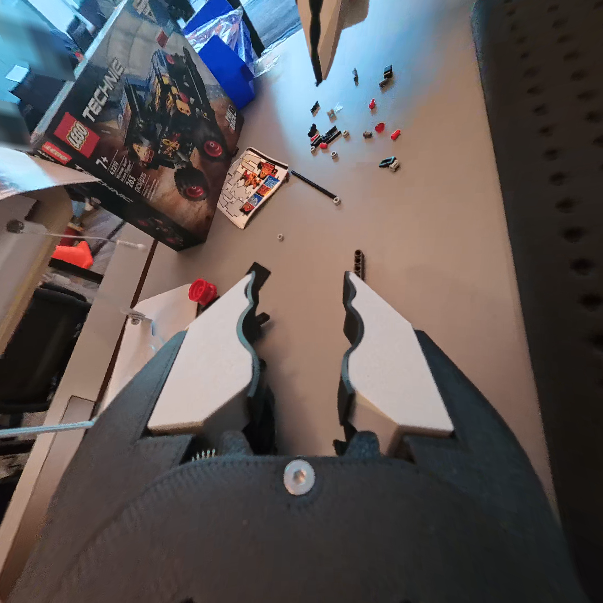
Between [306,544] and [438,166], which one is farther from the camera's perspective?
[438,166]

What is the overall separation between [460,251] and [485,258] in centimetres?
1.7

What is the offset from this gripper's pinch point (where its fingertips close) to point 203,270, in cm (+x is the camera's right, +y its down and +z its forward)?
(-14.1, -3.0, 21.4)

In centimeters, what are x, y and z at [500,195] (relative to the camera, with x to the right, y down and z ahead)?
(15.6, -8.3, 19.9)

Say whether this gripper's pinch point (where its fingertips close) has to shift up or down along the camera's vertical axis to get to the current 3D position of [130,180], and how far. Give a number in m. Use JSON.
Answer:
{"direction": "up", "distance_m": 0.127}

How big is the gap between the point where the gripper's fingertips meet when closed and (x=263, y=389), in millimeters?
138

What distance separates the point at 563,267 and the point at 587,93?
13.2cm

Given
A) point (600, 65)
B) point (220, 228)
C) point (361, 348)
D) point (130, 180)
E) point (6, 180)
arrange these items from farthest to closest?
point (220, 228) > point (130, 180) > point (6, 180) > point (600, 65) > point (361, 348)

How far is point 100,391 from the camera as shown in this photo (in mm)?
392

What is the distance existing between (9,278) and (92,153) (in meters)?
0.152

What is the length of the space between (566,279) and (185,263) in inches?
16.59

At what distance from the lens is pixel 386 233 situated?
0.238 metres

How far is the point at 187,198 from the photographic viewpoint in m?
0.362

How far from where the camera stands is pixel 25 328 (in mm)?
1025

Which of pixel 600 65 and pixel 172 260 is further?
pixel 172 260

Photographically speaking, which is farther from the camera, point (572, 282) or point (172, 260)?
point (172, 260)

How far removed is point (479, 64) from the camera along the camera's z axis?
0.821 ft

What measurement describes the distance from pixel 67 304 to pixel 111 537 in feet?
4.811

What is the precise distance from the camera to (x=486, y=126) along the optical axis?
224mm

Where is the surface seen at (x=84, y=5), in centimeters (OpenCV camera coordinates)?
(-210.6, -286.9, 245.0)

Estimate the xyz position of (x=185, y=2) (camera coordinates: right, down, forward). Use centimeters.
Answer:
(-97.2, -251.5, 212.5)

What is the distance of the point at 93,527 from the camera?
46 millimetres

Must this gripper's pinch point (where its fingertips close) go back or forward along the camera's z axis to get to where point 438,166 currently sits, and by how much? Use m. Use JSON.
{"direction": "forward", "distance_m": 0.082}

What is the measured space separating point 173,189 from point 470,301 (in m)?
0.372

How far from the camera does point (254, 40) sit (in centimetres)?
121.4

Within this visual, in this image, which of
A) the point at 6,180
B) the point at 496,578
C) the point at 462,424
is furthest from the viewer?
the point at 6,180

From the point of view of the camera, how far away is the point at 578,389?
0.131m
